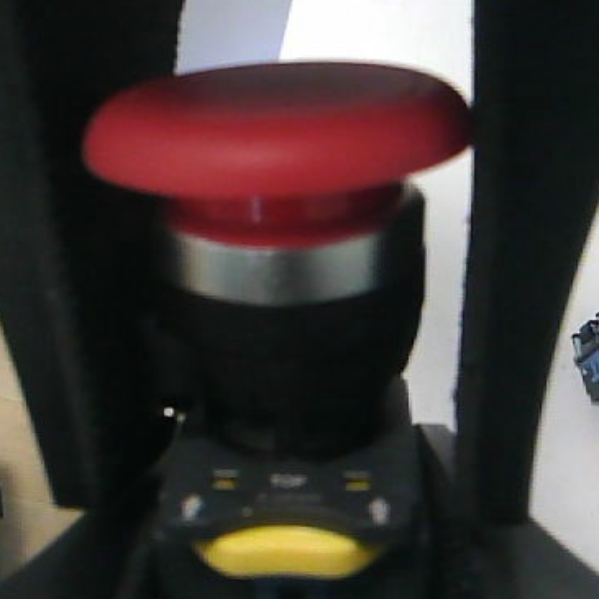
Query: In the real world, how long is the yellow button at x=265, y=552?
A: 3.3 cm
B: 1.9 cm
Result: B
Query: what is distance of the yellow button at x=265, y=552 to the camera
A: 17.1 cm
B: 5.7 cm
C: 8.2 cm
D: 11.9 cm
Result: C
